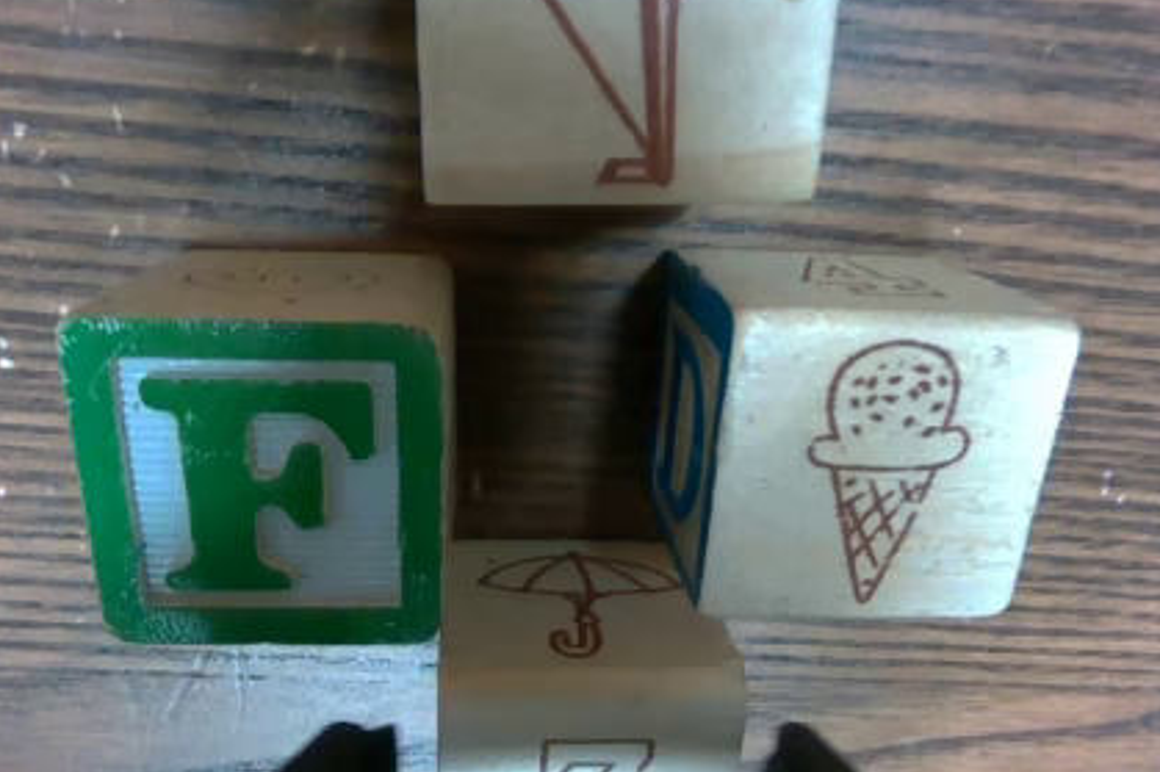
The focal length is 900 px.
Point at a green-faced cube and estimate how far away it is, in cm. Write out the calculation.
Position in the image: (258, 363)
Edge pixels: (76, 448), (447, 448)
Size in pixels = 447 - 76 = 371 px
Physical size ≈ 3.0 cm
Distance = focal length * physical size / size in pixels = 900 * 3.0 / 371 = 7.3 cm
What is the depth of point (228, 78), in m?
0.09
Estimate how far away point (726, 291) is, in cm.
7.8
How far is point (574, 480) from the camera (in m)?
0.11
